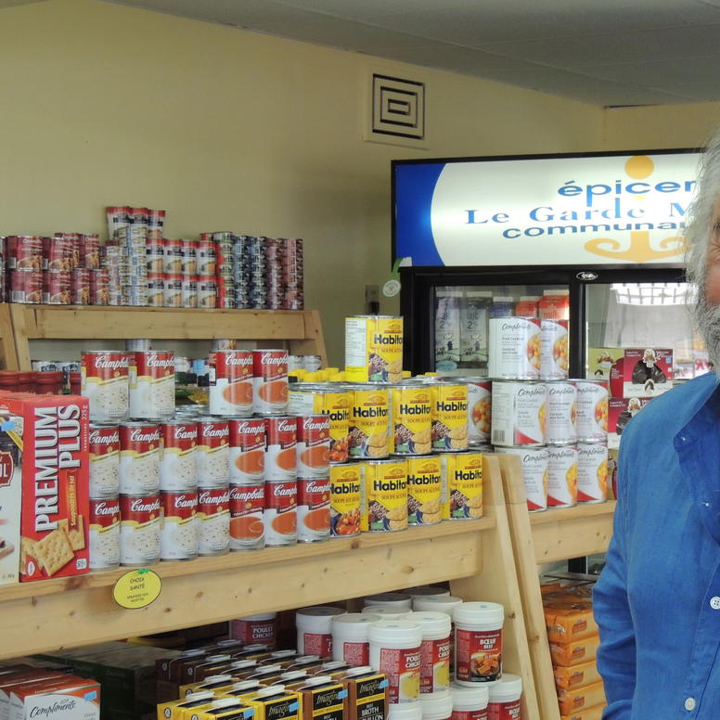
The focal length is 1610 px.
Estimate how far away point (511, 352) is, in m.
3.061
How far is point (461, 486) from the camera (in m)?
2.876
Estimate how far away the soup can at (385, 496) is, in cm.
274.0
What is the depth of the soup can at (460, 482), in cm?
292.7
